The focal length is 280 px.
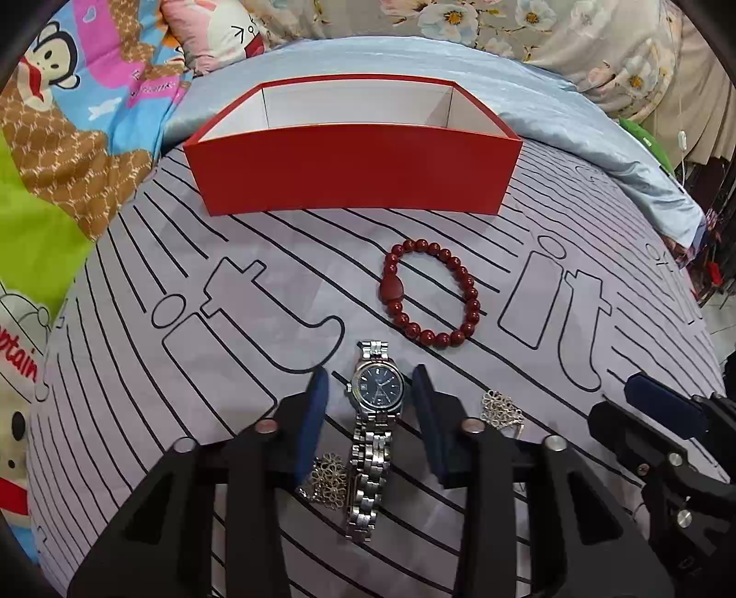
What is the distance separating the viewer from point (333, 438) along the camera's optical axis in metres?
0.11

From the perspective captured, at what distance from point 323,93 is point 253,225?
203mm

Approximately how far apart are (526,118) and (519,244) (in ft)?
0.83

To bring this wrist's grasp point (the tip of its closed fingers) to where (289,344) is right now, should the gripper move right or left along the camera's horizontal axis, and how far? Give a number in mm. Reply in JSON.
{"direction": "left", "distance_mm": 39}

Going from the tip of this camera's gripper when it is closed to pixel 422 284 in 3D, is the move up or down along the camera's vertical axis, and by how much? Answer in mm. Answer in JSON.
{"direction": "up", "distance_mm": 43}

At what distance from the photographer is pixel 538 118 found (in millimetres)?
289

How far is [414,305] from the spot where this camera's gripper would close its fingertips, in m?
0.04

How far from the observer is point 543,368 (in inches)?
5.09

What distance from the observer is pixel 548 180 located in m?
0.24

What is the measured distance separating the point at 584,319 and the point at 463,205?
11.8 centimetres

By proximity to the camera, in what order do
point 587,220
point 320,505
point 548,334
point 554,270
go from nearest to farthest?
point 320,505
point 548,334
point 554,270
point 587,220

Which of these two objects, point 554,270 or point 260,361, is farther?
point 554,270

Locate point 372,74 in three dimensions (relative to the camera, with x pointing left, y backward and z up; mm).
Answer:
(-5, -246, 253)

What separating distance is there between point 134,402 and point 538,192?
0.35 meters

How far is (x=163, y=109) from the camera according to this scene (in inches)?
10.93

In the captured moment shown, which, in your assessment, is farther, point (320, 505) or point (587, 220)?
point (587, 220)

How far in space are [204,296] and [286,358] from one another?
0.223ft

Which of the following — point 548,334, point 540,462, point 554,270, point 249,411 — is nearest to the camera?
point 540,462

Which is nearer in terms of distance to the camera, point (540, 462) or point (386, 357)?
point (540, 462)

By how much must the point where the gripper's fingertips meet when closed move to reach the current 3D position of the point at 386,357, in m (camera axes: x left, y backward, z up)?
(-0.009, 0.000, 0.007)

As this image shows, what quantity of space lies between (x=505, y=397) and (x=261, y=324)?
13.1cm

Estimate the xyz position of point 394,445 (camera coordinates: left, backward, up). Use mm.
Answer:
(-11, -111, -64)

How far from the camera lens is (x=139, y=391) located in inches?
4.45

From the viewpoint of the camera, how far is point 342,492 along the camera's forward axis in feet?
0.33

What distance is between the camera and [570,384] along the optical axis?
0.12 m

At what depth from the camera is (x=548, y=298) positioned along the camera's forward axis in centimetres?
15.4

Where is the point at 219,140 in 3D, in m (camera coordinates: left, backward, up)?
(0.094, -0.141, 0.100)
